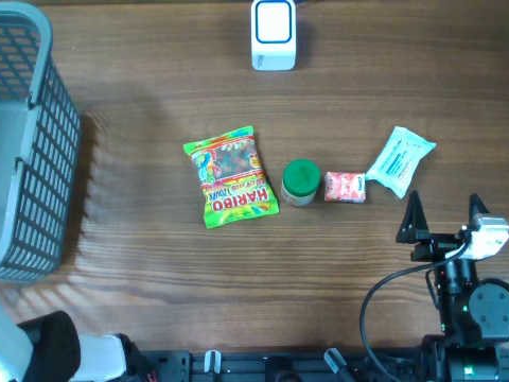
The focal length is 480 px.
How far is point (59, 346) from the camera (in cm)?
44.5
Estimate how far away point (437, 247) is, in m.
0.671
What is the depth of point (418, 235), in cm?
67.2
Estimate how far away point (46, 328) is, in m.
0.447
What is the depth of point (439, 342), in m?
0.647
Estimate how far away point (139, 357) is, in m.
0.728
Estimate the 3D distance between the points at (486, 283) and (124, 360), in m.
0.492
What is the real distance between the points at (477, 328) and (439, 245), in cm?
12.5
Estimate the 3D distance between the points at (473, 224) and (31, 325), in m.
0.621
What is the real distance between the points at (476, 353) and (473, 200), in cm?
23.0
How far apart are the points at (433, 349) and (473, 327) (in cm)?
9.2
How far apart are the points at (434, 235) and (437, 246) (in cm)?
1.7
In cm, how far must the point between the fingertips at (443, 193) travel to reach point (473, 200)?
4.8
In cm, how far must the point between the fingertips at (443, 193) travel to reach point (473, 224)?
6.7
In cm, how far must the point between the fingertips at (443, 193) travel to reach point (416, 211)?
7.4
